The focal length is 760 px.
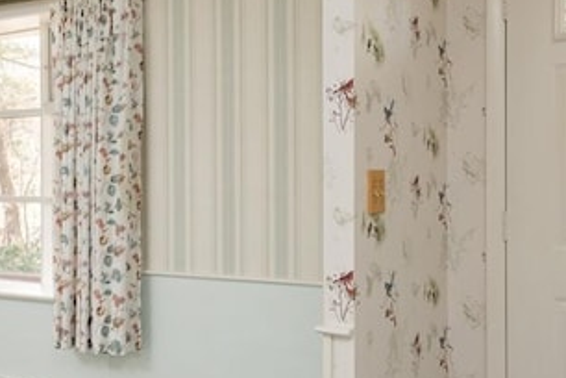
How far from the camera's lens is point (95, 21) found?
3.48 meters

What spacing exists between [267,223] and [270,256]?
0.47ft

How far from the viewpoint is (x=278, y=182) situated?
10.5 ft

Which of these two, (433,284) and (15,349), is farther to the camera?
(15,349)

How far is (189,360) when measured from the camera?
3.42 m

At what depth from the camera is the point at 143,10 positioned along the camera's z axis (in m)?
3.47

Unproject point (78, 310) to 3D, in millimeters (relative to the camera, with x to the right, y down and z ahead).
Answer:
(-945, 561, 3523)

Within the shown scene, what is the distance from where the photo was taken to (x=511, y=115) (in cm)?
264

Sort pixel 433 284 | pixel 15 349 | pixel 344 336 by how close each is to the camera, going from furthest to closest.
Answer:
pixel 15 349
pixel 433 284
pixel 344 336

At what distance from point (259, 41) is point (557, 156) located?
4.34 ft

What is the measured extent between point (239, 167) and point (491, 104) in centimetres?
113

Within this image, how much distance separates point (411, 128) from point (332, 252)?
57cm

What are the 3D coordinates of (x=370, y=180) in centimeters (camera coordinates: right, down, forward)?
(25, -2, 214)

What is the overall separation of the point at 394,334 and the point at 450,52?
106 centimetres

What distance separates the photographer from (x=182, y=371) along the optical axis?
344 cm

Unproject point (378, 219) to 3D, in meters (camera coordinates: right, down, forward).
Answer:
(0.28, 0.09, 2.20)

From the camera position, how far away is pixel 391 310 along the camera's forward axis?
2295 millimetres

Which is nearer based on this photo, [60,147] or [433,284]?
[433,284]

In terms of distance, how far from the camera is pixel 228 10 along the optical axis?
10.8 feet

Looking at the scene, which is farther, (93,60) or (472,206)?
(93,60)

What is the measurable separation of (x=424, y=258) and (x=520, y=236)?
1.22 feet

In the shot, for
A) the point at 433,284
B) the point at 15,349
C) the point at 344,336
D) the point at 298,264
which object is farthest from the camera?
the point at 15,349

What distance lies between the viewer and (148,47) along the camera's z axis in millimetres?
3486
